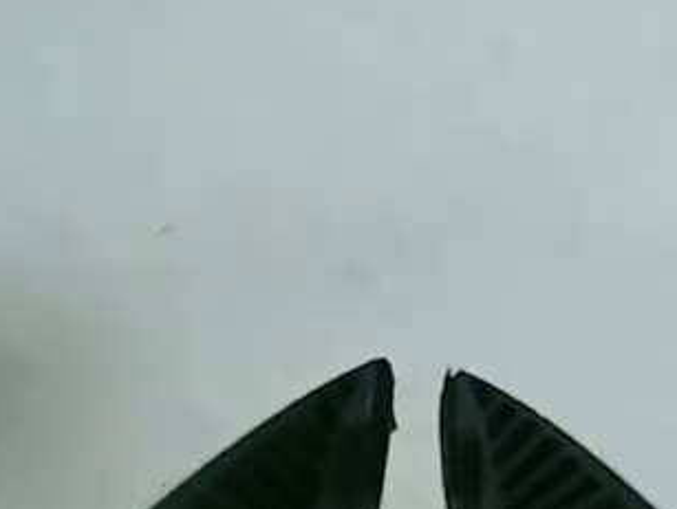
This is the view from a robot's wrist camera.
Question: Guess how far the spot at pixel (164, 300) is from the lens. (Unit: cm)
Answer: Maybe 24.1 centimetres.

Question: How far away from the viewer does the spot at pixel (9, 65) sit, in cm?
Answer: 24.4 centimetres, roughly.

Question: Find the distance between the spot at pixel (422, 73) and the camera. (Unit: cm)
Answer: About 24.7 centimetres.

